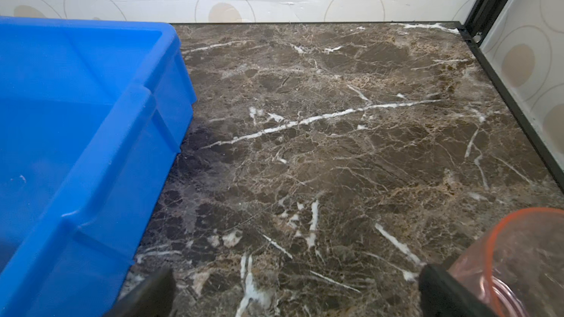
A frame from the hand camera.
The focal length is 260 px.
- Along the gripper's pointing direction, would the plastic bin at 63,101 lie beyond a 500 millimetres advance? (yes/no)
- No
- Should the end effector go left or right so it's aligned with the plastic bin at 63,101? Tell me briefly.
- For the plastic bin at 63,101, it's left.
